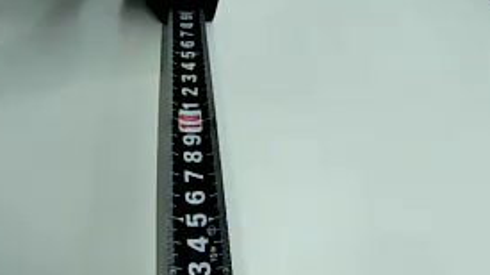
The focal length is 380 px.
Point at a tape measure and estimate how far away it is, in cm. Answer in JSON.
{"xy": [196, 245], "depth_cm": 13.1}
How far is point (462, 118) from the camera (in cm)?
20.5
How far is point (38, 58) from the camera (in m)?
0.221
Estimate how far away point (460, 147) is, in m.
0.190
